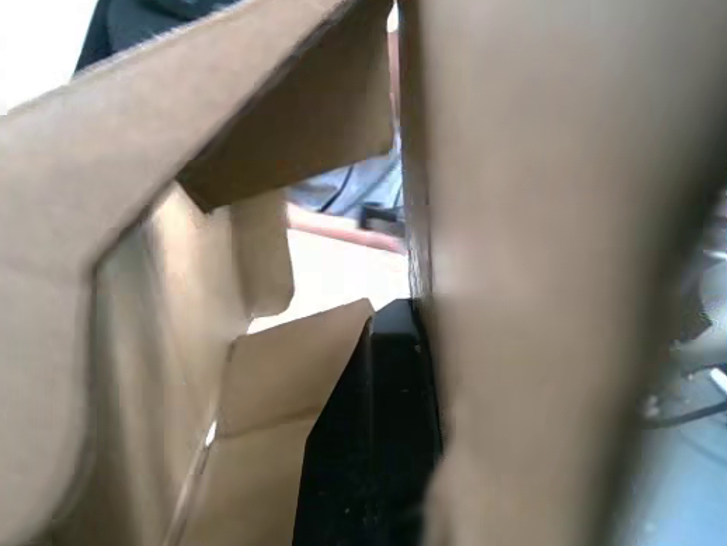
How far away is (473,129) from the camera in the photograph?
0.232 feet

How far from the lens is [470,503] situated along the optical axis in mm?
75

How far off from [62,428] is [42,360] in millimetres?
10

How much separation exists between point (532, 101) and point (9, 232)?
7.2 cm

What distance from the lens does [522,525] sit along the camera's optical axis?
0.064m

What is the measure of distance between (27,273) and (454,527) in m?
0.069

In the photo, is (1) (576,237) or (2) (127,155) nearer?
(1) (576,237)

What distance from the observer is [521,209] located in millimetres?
62

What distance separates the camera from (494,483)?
70 millimetres

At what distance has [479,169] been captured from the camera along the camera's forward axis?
0.072m

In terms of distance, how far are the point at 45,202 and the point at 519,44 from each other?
0.068 m

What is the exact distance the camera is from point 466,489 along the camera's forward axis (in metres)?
0.078

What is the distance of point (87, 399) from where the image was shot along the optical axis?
0.072 metres

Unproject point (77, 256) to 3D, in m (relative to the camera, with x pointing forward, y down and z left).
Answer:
(0.078, -0.002, 0.040)

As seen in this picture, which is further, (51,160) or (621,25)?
(51,160)

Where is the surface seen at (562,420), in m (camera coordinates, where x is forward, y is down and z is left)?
(0.058, 0.016, -0.021)

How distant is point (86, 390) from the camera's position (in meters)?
0.072

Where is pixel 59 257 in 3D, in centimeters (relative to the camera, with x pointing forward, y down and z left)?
(7.8, -0.2, 4.3)

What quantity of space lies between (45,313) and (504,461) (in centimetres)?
6.4

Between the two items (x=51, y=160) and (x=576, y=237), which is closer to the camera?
(x=576, y=237)

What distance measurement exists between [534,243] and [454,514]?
0.136 feet
